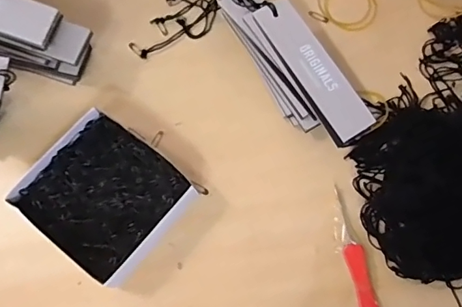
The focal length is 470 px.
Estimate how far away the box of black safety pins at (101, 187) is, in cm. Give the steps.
Edges: (49, 148), (156, 243)
Physical size ≈ 11.0 cm
Size in the image = sqrt((156 - 49)^2 + (243 - 148)^2) = 143 px
Distance from the camera = focal length * physical size / size in the image = 470 * 11.0 / 143 = 36.2 cm
